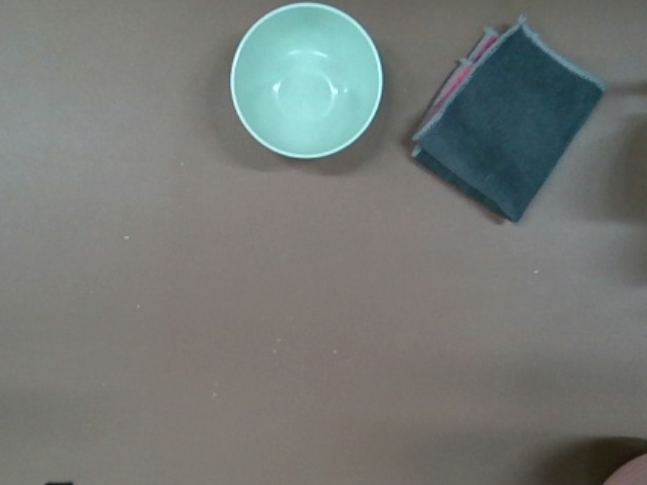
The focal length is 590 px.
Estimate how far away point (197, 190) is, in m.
0.53
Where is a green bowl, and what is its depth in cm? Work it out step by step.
Location: (306, 71)
Endpoints: (306, 3), (306, 158)
Size in the image = 158 - 3 = 155 px
Actual size ≈ 12.1 cm
Distance from the camera = focal length * actual size / size in the image = 590 * 12.1 / 155 = 46.1 cm
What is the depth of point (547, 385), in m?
0.55
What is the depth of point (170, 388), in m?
0.55
